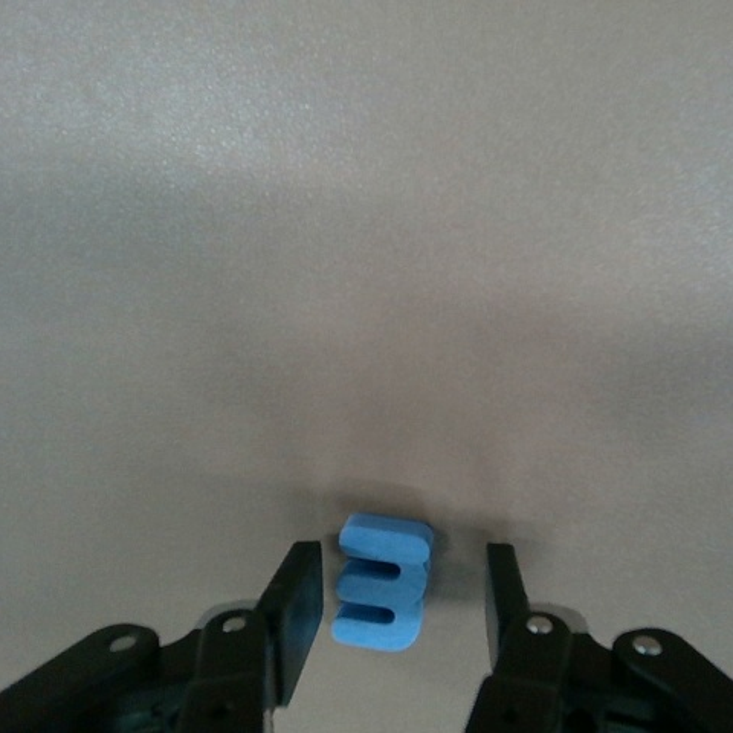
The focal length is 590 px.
estimated width of the small blue foam letter (mm)	23
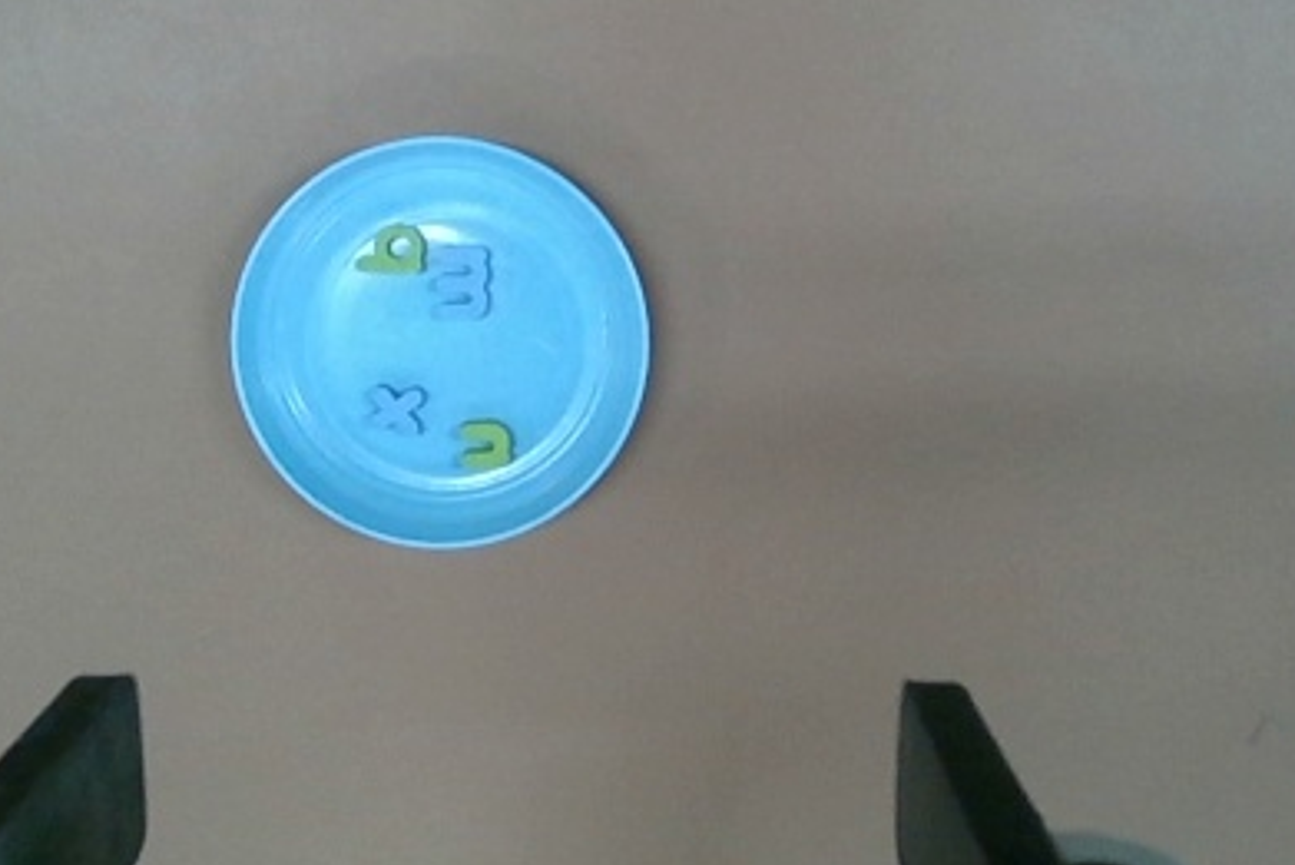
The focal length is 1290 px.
estimated width of the blue plate (mm)	202
